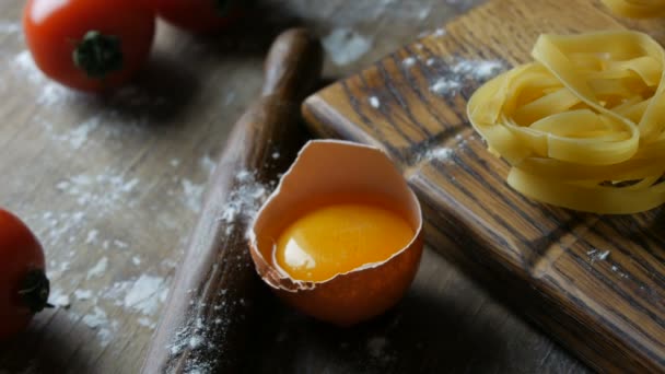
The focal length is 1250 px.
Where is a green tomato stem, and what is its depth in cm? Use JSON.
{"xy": [98, 55], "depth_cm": 38.1}
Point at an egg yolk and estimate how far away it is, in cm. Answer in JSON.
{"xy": [340, 240], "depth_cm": 31.9}
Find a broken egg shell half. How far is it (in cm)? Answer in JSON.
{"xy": [321, 184], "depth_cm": 33.2}
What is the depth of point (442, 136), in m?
0.35
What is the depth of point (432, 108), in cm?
35.4
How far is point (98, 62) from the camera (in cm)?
38.2
